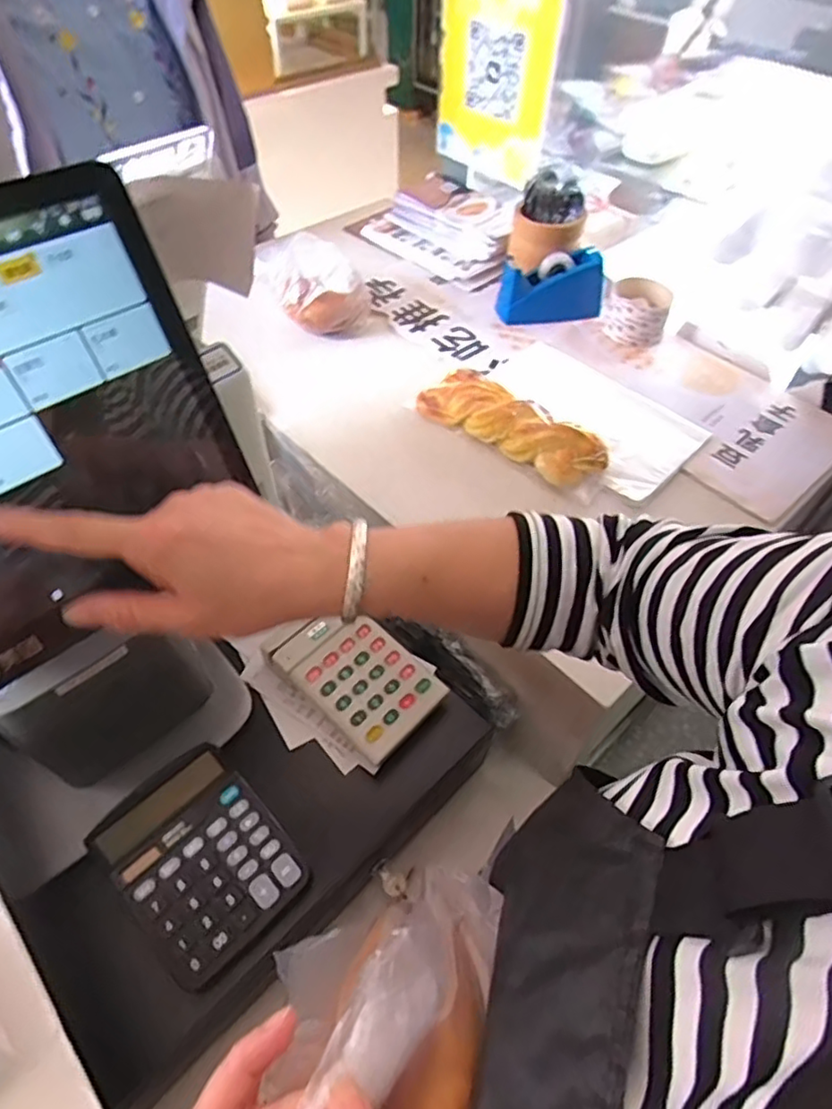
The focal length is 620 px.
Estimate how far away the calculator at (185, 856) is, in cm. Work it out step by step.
Edges: (131, 798), (246, 951)
Real size: about 15.1 cm
Size in pixels = sqrt((246 - 131)^2 + (951 - 798)^2) = 191 px
Distance = focal length * real size / size in pixels = 620 * 15.1 / 191 = 49.0 cm
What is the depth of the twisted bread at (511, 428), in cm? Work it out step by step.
Edges: (432, 386), (598, 474)
Real size: about 21.0 cm
Size in pixels = sqrt((598 - 432)^2 + (474 - 386)^2) = 188 px
Distance = focal length * real size / size in pixels = 620 * 21.0 / 188 = 69.3 cm
